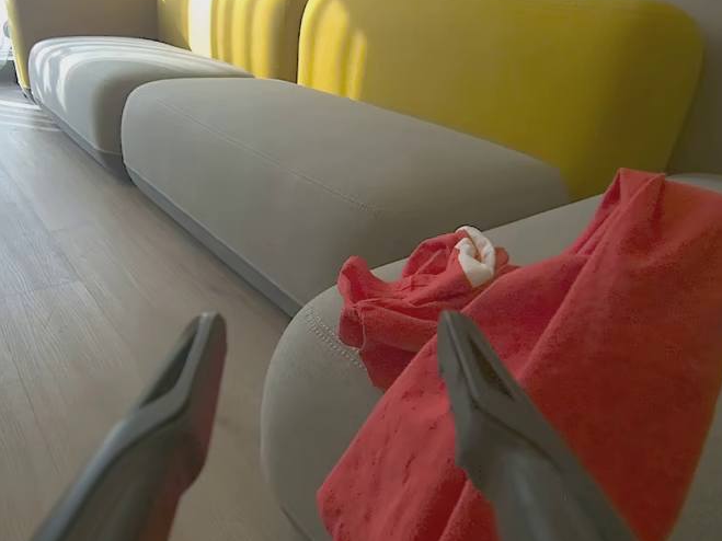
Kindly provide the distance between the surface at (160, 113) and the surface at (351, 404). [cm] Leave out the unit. 115.6
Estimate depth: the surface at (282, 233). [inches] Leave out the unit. 38.3
